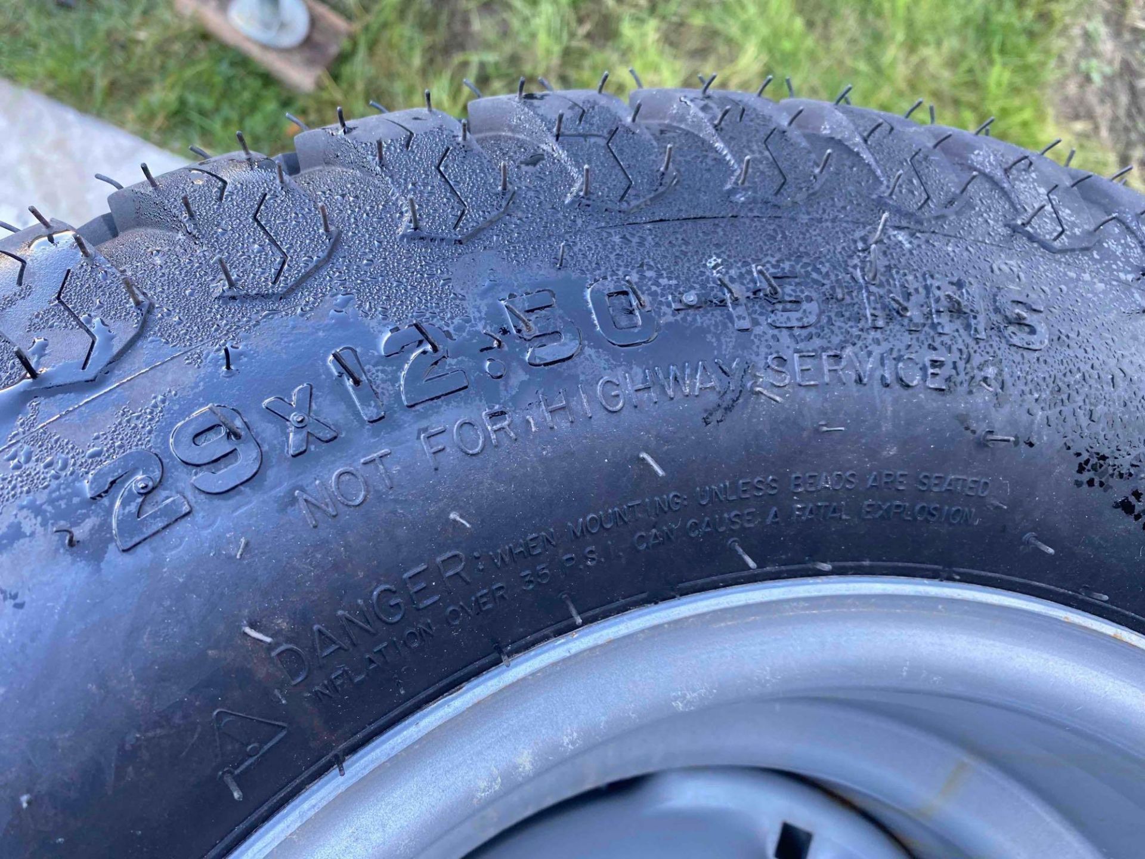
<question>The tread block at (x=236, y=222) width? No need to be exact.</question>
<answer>Close to 0.05 meters.</answer>
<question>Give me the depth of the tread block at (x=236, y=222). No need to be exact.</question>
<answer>I'd estimate 0.50 meters.</answer>
